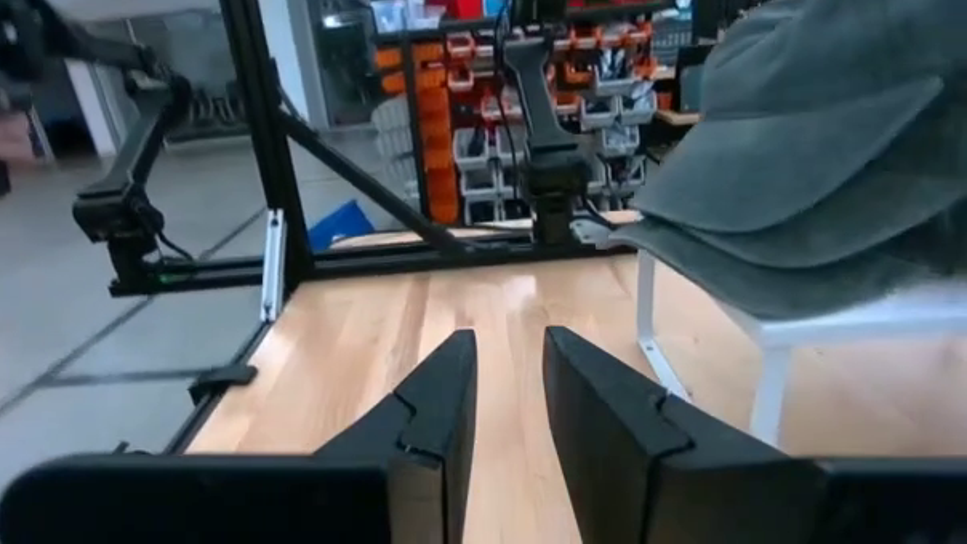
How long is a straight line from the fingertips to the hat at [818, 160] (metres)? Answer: 0.249 metres
